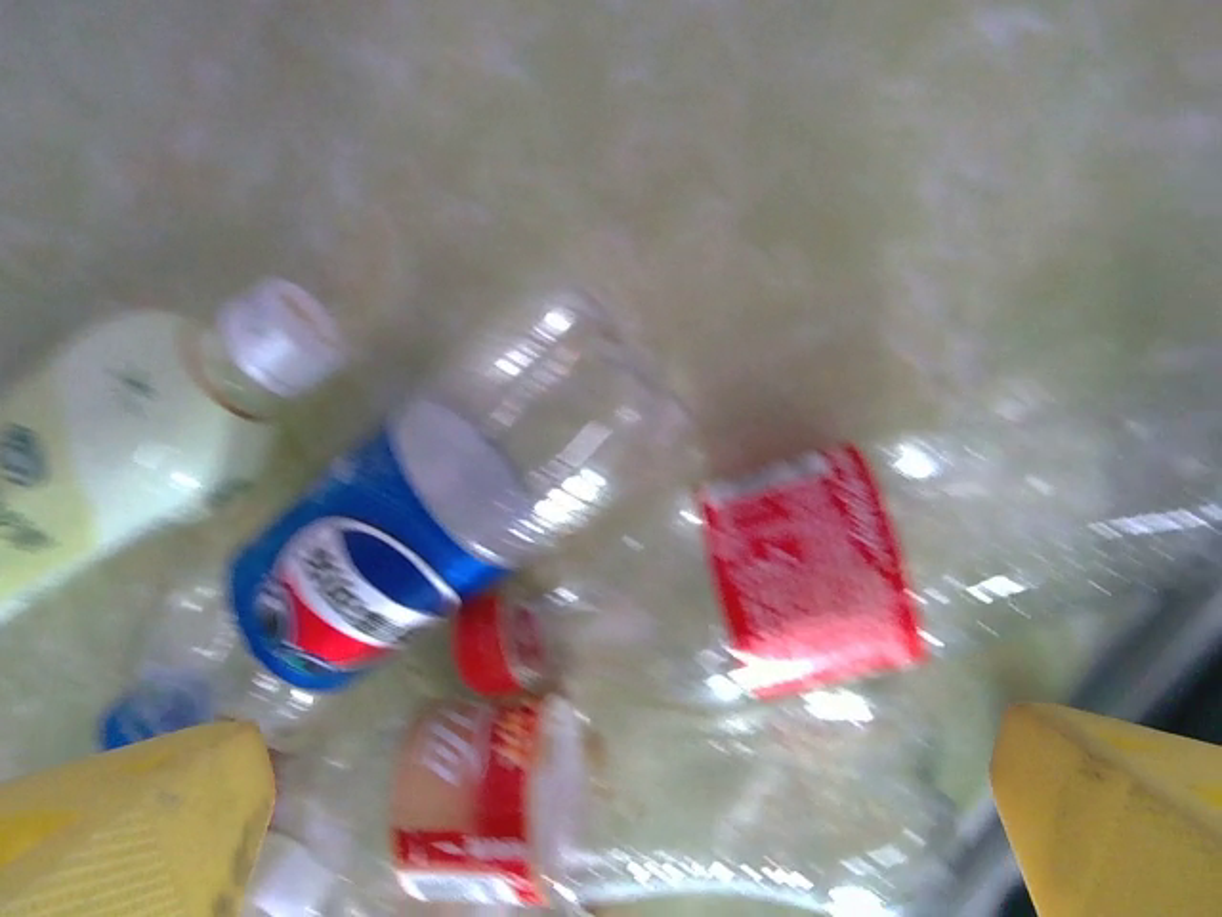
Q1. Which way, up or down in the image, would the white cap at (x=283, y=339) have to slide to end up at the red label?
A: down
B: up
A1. A

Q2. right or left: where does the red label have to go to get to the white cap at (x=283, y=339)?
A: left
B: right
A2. A

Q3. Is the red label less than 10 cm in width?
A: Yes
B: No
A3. A

